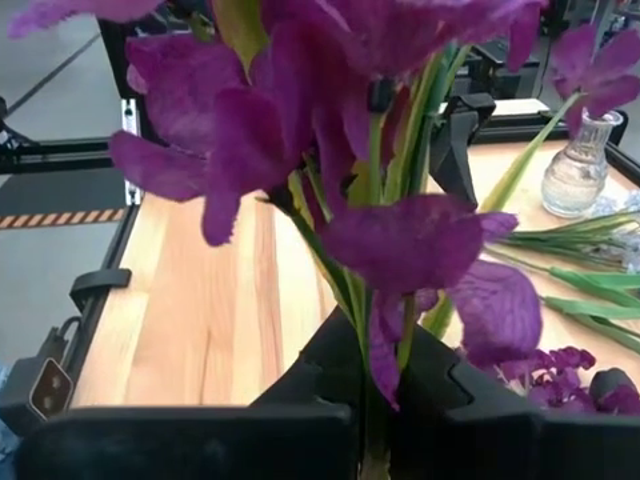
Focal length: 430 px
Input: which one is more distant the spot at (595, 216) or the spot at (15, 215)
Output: spot at (15, 215)
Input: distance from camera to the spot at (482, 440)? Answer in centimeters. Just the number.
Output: 4.6
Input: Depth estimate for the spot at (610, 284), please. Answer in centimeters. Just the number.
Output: 45.3
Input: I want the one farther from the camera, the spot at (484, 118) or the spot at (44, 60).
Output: spot at (44, 60)
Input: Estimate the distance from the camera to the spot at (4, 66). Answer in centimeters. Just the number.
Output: 347.5
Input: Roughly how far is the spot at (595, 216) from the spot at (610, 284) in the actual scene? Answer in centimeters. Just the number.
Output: 11.5
